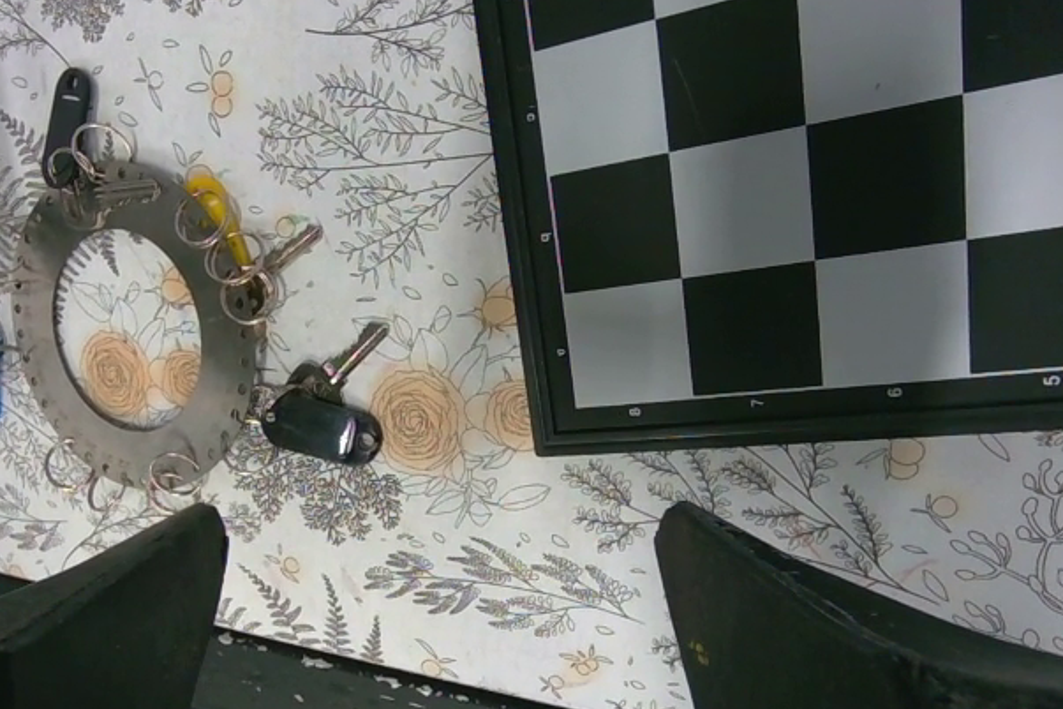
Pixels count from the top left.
Right or left? Which way must the black-tagged key at (314, 427) be moved for it to appear horizontally centred in the photo?
Answer: right
Is the black-tagged key at (314, 427) less broad than 55 millimeters? Answer yes or no.
Answer: yes
To be horizontally centred in the wrist-camera photo, does the yellow key at (205, 189) need to move right or left?
Answer: right
To get to the black-tagged key at (314, 427), what vertical direction in the photo does the yellow key at (205, 189) need to move in?
Answer: down
